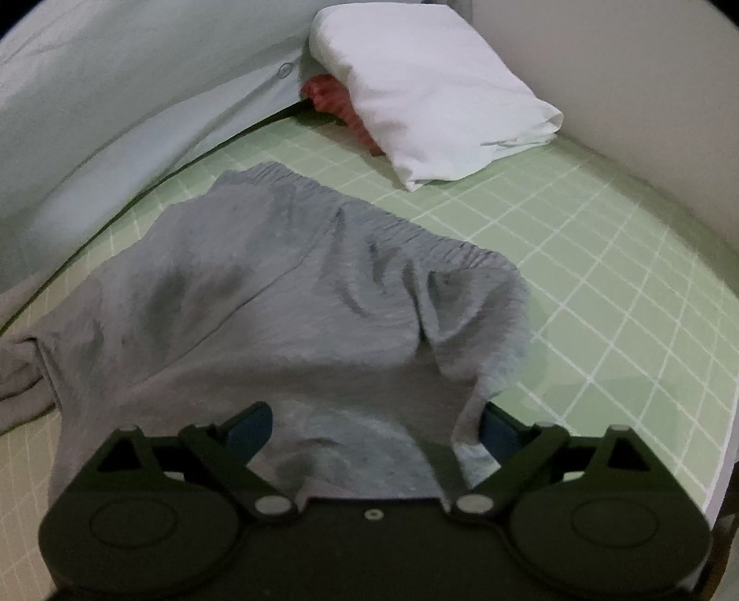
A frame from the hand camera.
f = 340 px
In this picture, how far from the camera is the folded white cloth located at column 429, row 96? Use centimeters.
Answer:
About 27.7 centimeters from the camera.
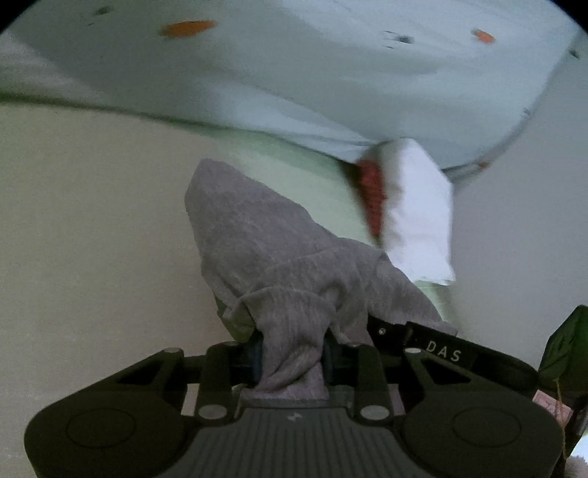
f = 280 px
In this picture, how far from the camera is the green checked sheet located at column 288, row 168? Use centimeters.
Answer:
About 44.8 centimeters from the camera.
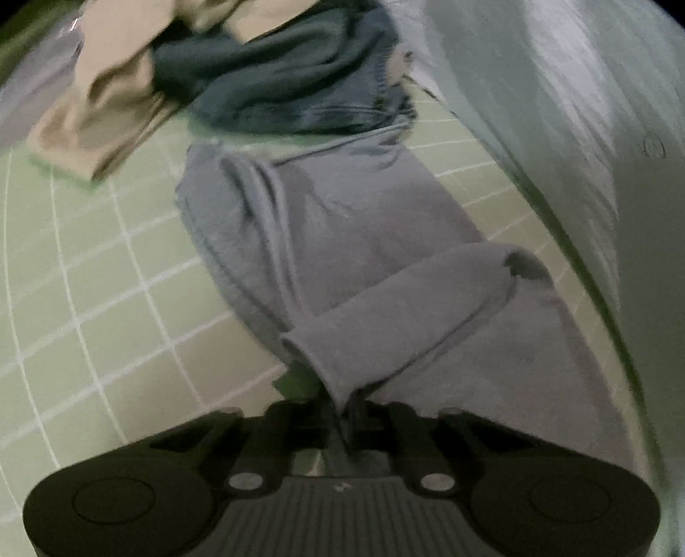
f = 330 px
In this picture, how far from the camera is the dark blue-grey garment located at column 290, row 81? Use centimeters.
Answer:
About 19.1 centimeters from the camera.
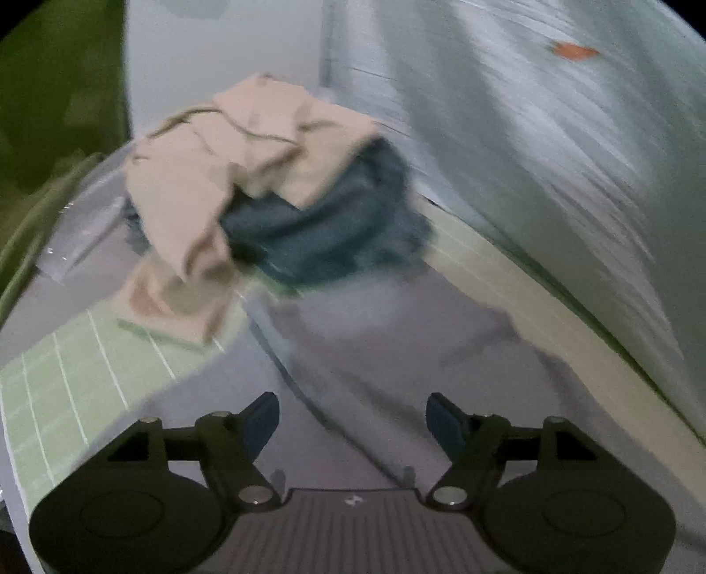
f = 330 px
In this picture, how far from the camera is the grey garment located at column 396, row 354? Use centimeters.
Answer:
About 26.5 centimeters from the camera.
